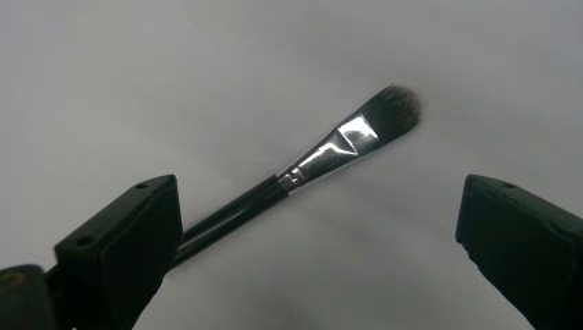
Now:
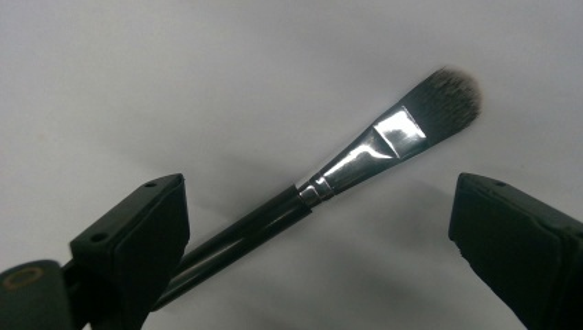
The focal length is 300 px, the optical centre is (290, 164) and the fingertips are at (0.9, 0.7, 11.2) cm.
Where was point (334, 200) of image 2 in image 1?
[307, 186]
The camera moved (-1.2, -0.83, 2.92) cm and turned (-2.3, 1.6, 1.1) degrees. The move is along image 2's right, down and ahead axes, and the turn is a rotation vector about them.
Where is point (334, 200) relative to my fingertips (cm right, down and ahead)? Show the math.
In image 1: (307, 186)
Lens distortion: small
Without the rotation = (307, 186) rotated by (2.3, -1.6, -1.1) degrees = (299, 174)
Parallax in x = 299 - 334 = -35 px
Pixels from centre = 299 - 290 = 9 px
Depth = (focal length * move right - pixels from centre * move ahead) / parallax = (300 * (-1.2) - 9 * 2.92) / (-35) = (-360 - 26.28) / (-35) = -386.28 / (-35) = 11.0 cm
Right of the camera = (x - centre x) * depth / focal length = (334 - 290) * 11.0 / 300 = 1.6 cm
Down from the camera = (y - centre y) * depth / focal length = (200 - 164) * 11.0 / 300 = 1.3 cm
From the fingertips = (right, down, depth) - fingertips = (1.6, 1.3, 11.0) - (0.9, 0.7, 11.2) = (0.7, 0.6, -0.2) cm
Is that point where the fingertips would close? yes
